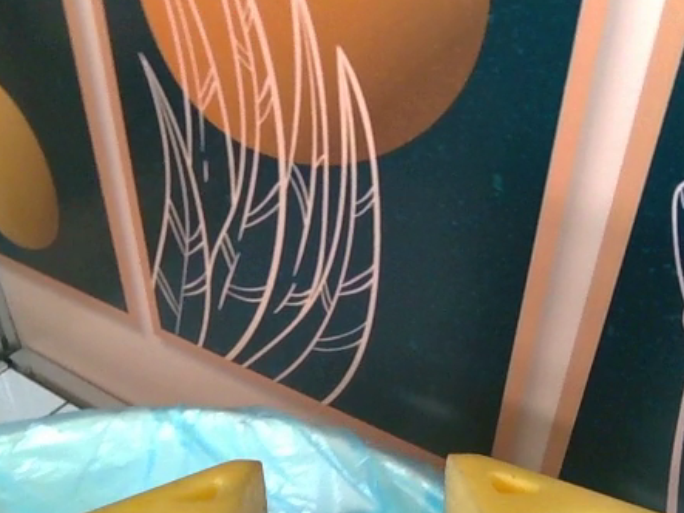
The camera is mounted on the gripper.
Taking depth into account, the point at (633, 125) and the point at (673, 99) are 2 cm apart.
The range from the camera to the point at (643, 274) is 29 cm.
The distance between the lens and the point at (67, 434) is 20 cm.
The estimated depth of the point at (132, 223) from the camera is 50 cm.
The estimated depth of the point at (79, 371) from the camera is 68 cm.
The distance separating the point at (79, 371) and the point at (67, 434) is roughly 52 cm.
